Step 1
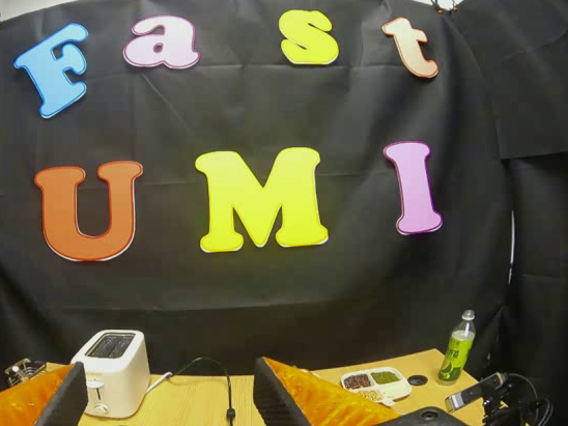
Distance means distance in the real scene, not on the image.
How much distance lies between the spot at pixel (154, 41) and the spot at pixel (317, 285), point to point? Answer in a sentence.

They're about 90.9 cm apart.

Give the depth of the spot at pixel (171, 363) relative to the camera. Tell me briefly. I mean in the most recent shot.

77.5 cm from the camera.

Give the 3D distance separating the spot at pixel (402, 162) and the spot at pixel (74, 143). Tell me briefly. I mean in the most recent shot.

Around 92.5 cm, point to point.

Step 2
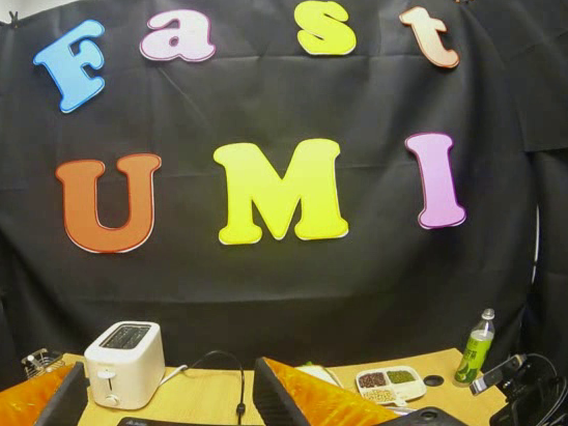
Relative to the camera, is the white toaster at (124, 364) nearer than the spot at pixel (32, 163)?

Yes.

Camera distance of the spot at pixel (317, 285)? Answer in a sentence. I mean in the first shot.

The camera is 86.8 cm from the spot at pixel (317, 285).

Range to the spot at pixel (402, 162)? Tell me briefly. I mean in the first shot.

Maybe 91.7 cm.

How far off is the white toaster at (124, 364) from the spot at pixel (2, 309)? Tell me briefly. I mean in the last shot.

approx 58.3 cm

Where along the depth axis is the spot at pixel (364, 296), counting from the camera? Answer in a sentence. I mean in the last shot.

Its depth is about 86.1 cm.

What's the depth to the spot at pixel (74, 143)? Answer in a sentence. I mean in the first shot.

I'd estimate 74.5 cm.

